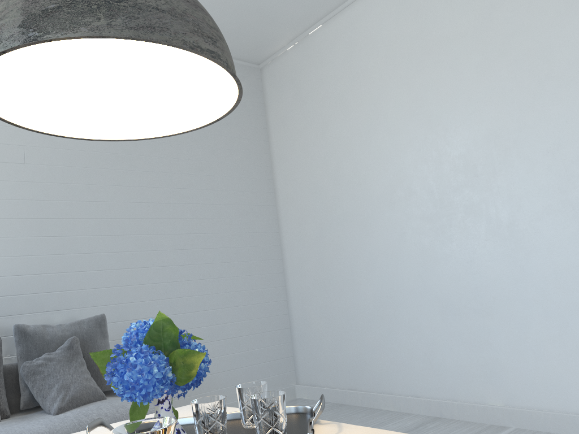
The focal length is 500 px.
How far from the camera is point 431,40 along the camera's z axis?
13.0ft

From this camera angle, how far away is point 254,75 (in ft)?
18.6

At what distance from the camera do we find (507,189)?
3.49m

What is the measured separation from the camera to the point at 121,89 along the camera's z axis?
147cm

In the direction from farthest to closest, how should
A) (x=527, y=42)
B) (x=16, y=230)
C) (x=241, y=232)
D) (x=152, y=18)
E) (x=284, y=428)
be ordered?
(x=241, y=232), (x=16, y=230), (x=527, y=42), (x=284, y=428), (x=152, y=18)

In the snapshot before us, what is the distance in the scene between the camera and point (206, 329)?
15.5 ft

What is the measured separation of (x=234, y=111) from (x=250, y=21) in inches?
38.2

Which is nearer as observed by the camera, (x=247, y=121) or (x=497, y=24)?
(x=497, y=24)

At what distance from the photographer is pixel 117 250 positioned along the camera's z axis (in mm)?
4342

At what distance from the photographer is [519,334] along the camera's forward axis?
11.2ft

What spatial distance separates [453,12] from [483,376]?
8.94ft

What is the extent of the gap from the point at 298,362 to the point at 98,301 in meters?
2.15

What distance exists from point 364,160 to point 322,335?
5.82 ft

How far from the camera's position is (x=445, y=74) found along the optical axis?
386 cm

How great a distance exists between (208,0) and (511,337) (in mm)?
3647

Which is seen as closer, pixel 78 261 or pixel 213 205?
pixel 78 261

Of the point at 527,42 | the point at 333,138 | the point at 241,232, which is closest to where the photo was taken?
the point at 527,42

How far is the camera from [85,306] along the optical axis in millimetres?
4095

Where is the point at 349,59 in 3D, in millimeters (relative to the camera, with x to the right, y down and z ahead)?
(553, -1549, 4647)

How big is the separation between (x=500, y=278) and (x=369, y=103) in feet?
6.24

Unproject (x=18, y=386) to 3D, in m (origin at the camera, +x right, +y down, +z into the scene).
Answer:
(-1.80, 1.07, 3.34)

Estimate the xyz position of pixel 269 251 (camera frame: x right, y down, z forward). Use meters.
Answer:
(-0.21, 0.27, 5.37)
